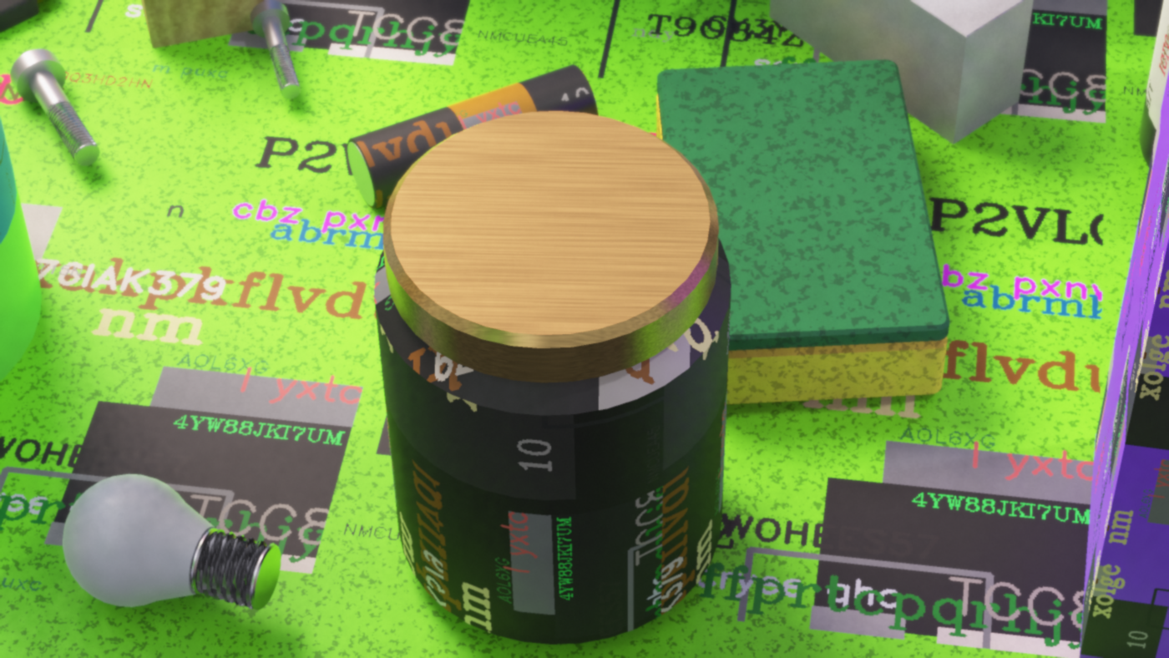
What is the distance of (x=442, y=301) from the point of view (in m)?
0.56

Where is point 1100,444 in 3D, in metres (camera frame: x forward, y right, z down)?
(0.648, 0.129, 0.029)

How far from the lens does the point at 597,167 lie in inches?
23.12

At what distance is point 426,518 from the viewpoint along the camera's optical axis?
611 millimetres

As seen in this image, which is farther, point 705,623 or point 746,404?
point 746,404

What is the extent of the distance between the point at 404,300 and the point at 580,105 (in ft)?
0.61

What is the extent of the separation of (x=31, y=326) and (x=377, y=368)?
0.312 ft

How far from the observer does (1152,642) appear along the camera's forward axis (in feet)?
2.02

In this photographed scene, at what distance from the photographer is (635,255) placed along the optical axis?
22.36 inches

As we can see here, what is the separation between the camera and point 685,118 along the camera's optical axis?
0.72 m

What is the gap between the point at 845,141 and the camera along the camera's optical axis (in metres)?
0.71

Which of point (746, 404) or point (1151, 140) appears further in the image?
point (1151, 140)

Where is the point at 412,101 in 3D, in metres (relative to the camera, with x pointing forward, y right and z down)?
(0.767, -0.051, -0.067)

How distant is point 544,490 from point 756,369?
10.8 cm

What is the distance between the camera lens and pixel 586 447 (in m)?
0.57

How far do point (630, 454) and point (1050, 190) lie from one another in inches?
8.33

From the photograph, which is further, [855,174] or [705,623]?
[855,174]
